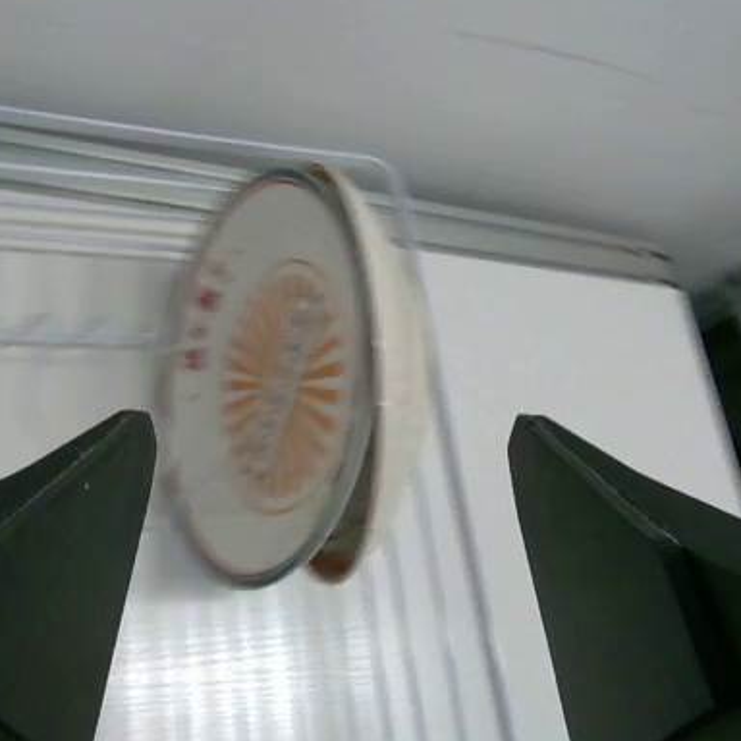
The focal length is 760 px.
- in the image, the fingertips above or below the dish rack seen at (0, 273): below
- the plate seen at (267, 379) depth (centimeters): 38.4
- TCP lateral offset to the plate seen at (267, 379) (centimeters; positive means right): -3.2
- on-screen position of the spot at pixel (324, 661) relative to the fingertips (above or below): below
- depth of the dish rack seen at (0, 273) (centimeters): 45.3
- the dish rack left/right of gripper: left
